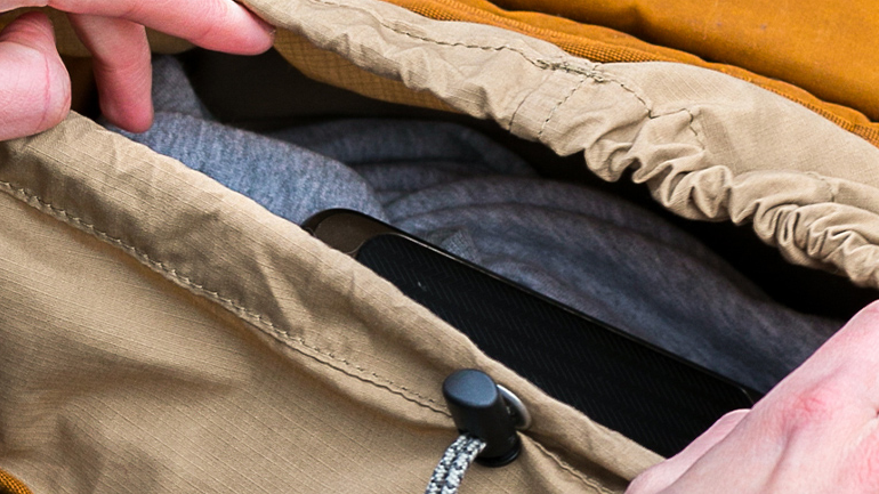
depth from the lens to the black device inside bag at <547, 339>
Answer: 68.8cm
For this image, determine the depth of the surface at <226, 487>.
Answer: 67.6cm
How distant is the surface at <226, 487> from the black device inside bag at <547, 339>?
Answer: 10.4cm
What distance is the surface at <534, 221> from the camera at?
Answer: 74.1cm
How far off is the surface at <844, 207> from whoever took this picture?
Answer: 67.9cm
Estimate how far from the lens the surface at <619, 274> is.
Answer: 73.8cm
